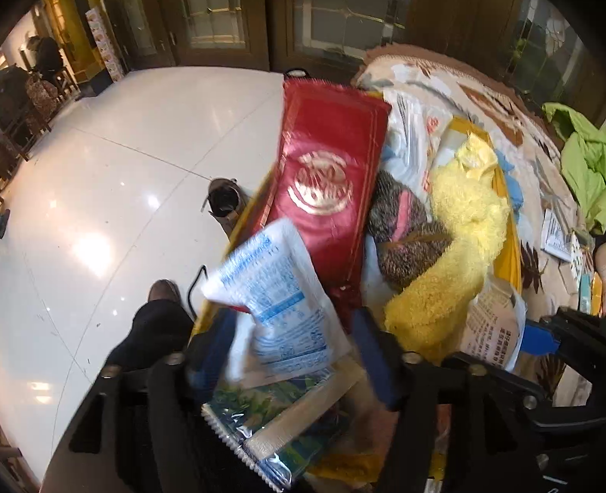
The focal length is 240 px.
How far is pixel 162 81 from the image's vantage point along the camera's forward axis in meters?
1.088

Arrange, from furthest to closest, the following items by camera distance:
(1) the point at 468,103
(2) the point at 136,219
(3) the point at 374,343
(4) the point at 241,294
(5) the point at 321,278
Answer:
(2) the point at 136,219, (1) the point at 468,103, (5) the point at 321,278, (4) the point at 241,294, (3) the point at 374,343

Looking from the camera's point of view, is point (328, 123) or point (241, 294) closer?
point (241, 294)

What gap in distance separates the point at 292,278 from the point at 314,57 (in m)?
1.226

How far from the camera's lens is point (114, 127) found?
904mm

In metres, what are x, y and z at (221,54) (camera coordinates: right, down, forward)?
(-0.469, -1.144, 1.009)

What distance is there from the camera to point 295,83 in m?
0.147

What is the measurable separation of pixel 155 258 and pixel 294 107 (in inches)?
24.91

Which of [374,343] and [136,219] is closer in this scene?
[374,343]

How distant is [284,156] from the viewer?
5.43 inches

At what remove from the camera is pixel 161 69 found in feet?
3.910

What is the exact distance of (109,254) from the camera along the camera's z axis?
23.54 inches

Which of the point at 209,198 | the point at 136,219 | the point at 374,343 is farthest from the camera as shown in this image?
the point at 136,219

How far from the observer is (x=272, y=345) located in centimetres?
11.0

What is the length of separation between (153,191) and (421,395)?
879 millimetres

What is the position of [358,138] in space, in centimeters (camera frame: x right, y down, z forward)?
(3.6, -6.9, 13.8)

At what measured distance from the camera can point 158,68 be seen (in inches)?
47.82

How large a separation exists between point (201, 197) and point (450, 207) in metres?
0.693

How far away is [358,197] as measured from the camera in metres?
0.135

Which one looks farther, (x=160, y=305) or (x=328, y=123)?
(x=160, y=305)

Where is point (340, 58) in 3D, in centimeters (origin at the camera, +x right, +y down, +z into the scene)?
(18.9, -88.9, 85.9)

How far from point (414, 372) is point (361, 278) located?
8.4cm

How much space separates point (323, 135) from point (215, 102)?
3.504ft
